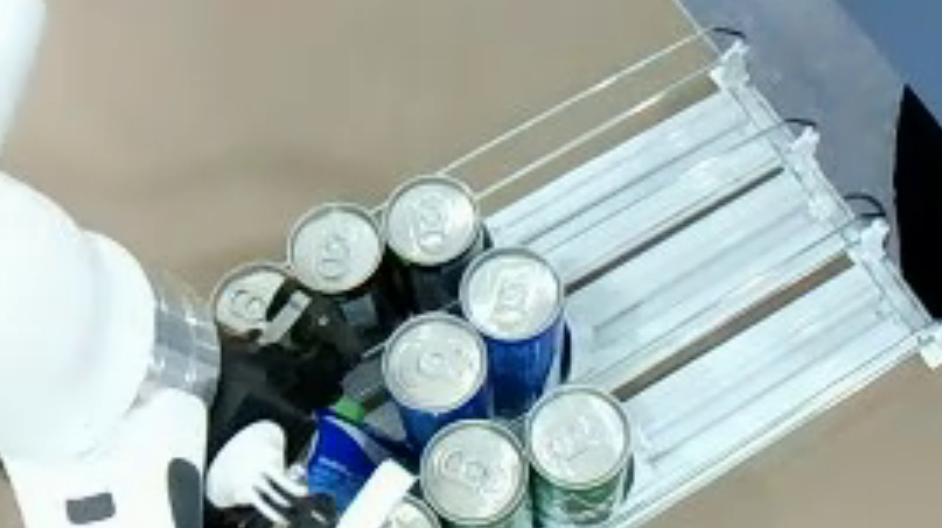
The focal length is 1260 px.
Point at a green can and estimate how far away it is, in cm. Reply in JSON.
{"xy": [579, 428], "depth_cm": 60.1}
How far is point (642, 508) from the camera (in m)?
0.723
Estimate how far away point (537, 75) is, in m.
0.824
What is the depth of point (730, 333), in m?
0.762
